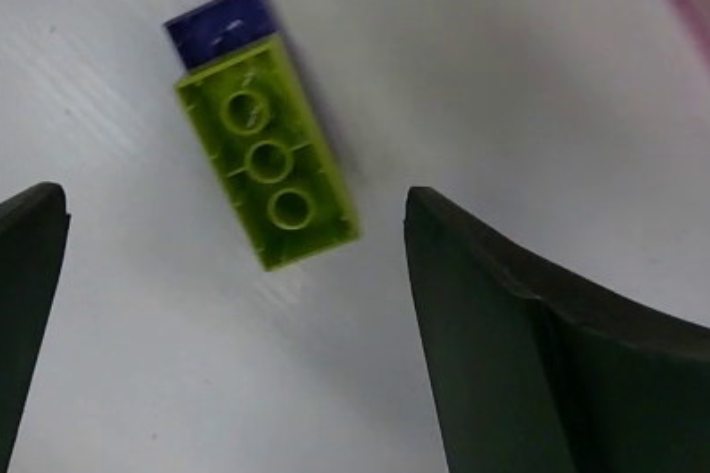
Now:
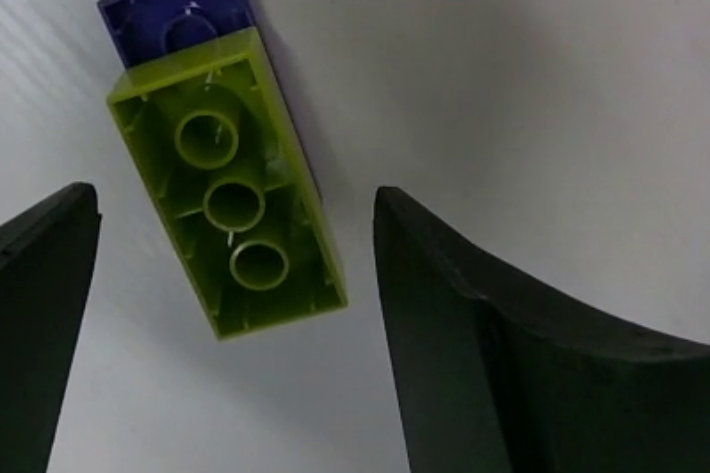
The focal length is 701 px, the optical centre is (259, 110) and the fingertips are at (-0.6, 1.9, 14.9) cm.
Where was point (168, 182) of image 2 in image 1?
[220, 150]
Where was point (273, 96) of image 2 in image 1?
[291, 79]
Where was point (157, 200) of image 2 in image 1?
[212, 160]
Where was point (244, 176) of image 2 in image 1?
[274, 139]
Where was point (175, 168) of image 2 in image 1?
[225, 140]
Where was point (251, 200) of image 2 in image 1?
[281, 157]
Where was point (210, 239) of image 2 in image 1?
[253, 190]
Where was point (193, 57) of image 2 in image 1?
[231, 55]
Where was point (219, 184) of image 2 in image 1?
[257, 145]
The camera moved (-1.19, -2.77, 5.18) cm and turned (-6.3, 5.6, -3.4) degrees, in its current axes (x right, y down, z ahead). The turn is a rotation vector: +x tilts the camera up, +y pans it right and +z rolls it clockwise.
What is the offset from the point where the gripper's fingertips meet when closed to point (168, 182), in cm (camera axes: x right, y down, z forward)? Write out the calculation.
Same point in image 1: (220, 150)
Lens distortion: small
With the camera's turn undone = (220, 150) rotated by (6.3, -5.6, 3.4) degrees = (151, 68)
Parallax in y = 68 - 182 = -114 px
Pixels from centre = 68 - 110 = -42 px
Depth = (focal length * move down - pixels from centre * move ahead) / parallax = (701 * (-2.77) - (-42) * 5.18) / (-114) = (-1941.77 - (-217.56)) / (-114) = -1724.21 / (-114) = 15.1 cm
Right of the camera = (x - centre x) * depth / focal length = (168 - 259) * 15.1 / 701 = -2.0 cm
Down from the camera = (y - centre y) * depth / focal length = (182 - 110) * 15.1 / 701 = 1.6 cm
Offset = (right, down, depth) - fingertips = (-2.0, 1.6, 15.1) - (-0.6, 1.9, 14.9) = (-1.4, -0.3, 0.2) cm
If I closed now, would that point be between the fingertips? yes
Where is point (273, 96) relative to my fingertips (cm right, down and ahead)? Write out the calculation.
Same point in image 1: (291, 79)
Lens distortion: small
With the camera's turn undone = (291, 79) rotated by (6.3, -5.6, 3.4) degrees = (226, 1)
Parallax in y = 1 - 96 = -95 px
Pixels from centre = 1 - 110 = -109 px
Depth = (focal length * move down - pixels from centre * move ahead) / parallax = (701 * (-2.77) - (-109) * 5.18) / (-95) = (-1941.77 - (-564.62)) / (-95) = -1377.15 / (-95) = 14.5 cm
Right of the camera = (x - centre x) * depth / focal length = (273 - 259) * 14.5 / 701 = 0.3 cm
Down from the camera = (y - centre y) * depth / focal length = (96 - 110) * 14.5 / 701 = -0.3 cm
Offset = (right, down, depth) - fingertips = (0.3, -0.3, 14.5) - (-0.6, 1.9, 14.9) = (0.9, -2.2, -0.4) cm
If I closed now, would that point be between the fingertips? maybe
